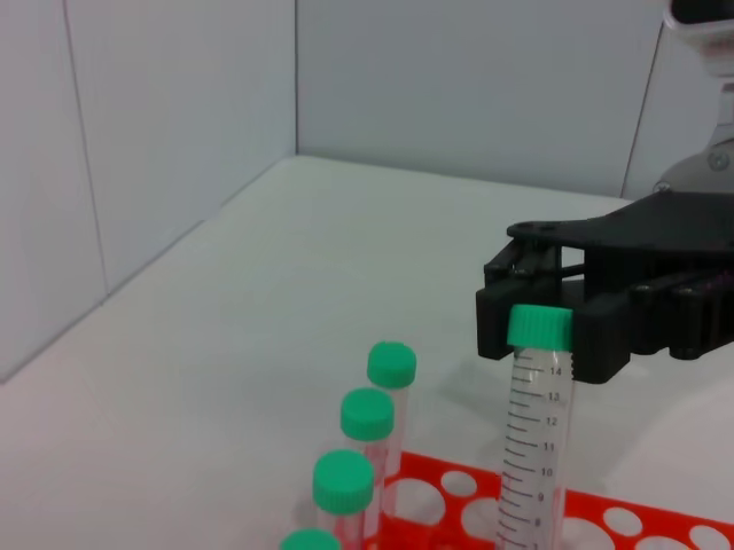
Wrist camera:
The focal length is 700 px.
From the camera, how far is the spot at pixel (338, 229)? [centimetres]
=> roughly 66.8 cm
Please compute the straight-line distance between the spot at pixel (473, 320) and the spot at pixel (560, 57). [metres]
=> roughly 0.336 m
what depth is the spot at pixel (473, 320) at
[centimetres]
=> roughly 54.4 cm
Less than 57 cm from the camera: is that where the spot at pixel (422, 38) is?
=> no
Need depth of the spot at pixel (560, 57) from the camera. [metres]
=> roughly 0.722 m
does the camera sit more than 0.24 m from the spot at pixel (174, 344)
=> yes
